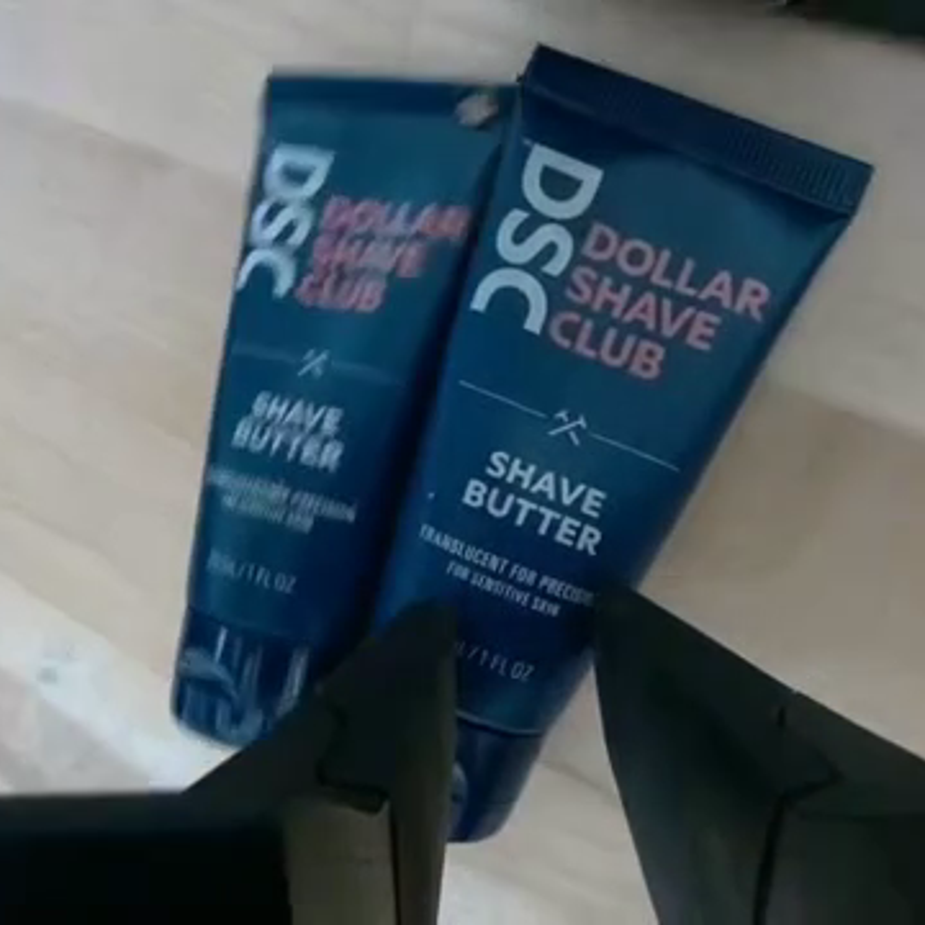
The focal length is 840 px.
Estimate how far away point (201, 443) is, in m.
0.143
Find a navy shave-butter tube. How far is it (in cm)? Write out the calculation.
Position in the image: (669, 209)
Opposite edges: (455, 786), (704, 106)
Size in the image = sqrt((704 - 455)^2 + (786 - 106)^2) = 724 px
Actual size ≈ 9.0 cm
Distance from the camera = focal length * actual size / size in the image = 840 * 9.0 / 724 = 10.4 cm
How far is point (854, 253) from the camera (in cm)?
10.2
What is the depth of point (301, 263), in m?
0.114
